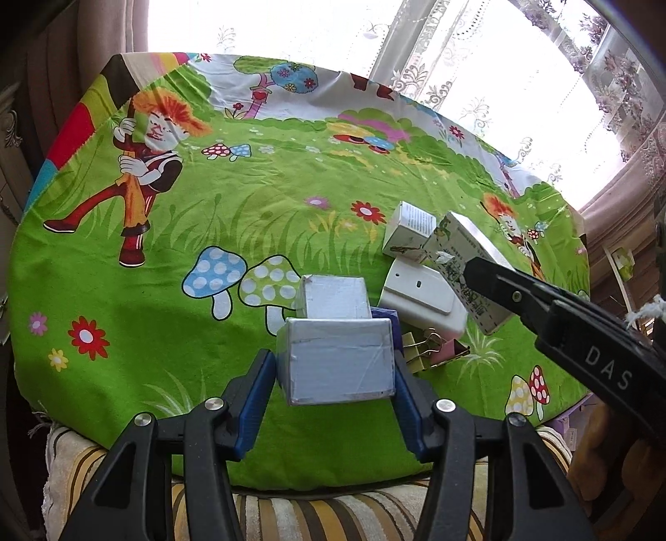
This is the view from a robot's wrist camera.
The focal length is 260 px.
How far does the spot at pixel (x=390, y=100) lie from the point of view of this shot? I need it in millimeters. Around 426 mm
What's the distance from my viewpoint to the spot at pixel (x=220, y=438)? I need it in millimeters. Around 64 mm
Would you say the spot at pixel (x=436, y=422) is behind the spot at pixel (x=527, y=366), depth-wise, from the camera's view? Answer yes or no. No
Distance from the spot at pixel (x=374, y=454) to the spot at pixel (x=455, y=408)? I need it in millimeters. Around 114 mm
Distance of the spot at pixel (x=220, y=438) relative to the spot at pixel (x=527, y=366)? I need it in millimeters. Around 327 mm
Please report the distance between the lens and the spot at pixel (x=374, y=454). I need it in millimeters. Around 153 mm
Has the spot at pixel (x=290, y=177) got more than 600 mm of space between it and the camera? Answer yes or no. No
